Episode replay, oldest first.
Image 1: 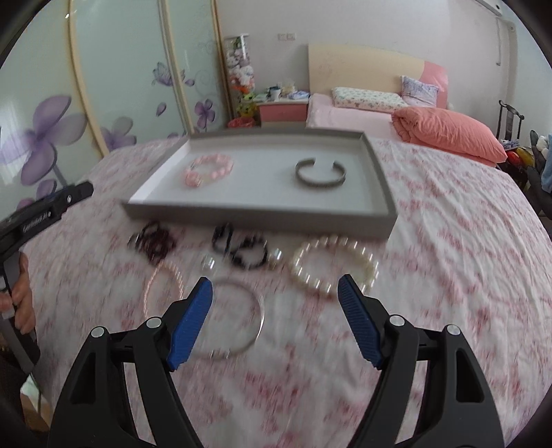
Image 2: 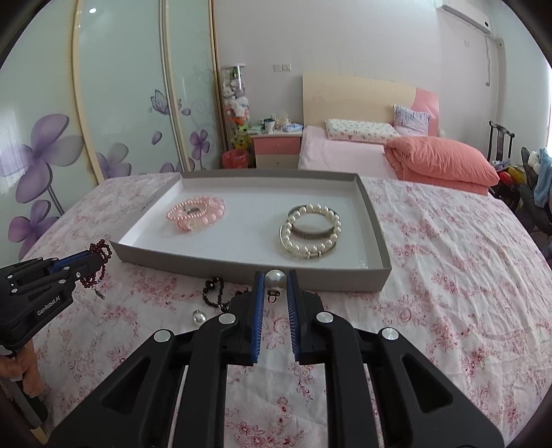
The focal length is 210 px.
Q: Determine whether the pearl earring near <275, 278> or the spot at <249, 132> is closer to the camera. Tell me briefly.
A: Closer: the pearl earring near <275, 278>
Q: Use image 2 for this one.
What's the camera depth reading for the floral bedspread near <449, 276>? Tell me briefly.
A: 18.3 cm.
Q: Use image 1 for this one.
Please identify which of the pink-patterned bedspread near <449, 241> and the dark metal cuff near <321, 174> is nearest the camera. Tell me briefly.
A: I'd say the pink-patterned bedspread.
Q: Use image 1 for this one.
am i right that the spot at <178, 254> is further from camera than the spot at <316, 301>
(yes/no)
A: yes
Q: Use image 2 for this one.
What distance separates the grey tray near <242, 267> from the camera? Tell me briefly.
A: Close to 18.5 cm.
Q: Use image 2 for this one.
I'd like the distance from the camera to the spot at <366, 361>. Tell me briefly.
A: The depth is 6.3 cm.
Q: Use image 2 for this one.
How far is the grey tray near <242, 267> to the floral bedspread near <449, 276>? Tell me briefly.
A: It comes to 23.4 cm.
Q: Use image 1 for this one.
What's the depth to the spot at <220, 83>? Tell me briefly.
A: Close to 178.9 cm.
